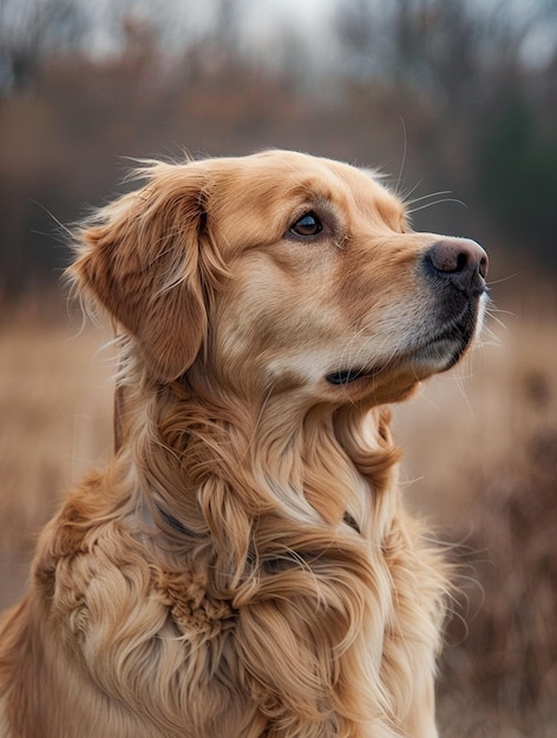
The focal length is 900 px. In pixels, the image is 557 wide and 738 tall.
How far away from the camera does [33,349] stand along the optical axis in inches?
258

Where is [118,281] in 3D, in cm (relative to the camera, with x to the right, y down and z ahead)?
(-49, -27, 278)

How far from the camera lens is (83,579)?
2.67 m

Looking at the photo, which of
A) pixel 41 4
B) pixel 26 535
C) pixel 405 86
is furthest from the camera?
pixel 405 86

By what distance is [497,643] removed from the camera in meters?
5.10

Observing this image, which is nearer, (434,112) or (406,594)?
(406,594)

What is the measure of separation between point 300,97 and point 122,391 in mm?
7175

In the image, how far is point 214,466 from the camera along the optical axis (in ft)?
8.89

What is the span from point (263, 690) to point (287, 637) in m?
0.16

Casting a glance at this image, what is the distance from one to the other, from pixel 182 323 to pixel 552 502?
319 cm

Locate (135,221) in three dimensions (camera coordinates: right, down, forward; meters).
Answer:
(-0.46, -0.47, 2.87)

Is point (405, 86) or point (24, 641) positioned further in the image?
point (405, 86)

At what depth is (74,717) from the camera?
2.61 m

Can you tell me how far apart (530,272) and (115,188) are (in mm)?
4022

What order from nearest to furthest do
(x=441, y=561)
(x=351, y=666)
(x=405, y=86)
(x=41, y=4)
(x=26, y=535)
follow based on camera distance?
(x=351, y=666), (x=441, y=561), (x=26, y=535), (x=41, y=4), (x=405, y=86)

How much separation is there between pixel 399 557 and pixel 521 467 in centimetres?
268

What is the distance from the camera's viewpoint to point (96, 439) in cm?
695

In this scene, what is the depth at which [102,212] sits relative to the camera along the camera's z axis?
3.11 m

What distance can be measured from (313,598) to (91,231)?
4.49 ft

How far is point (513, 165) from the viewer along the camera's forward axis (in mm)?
10336

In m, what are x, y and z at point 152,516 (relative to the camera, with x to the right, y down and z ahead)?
(-0.38, 0.44, 2.70)

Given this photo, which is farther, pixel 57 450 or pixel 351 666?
pixel 57 450

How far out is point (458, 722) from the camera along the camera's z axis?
4906 millimetres
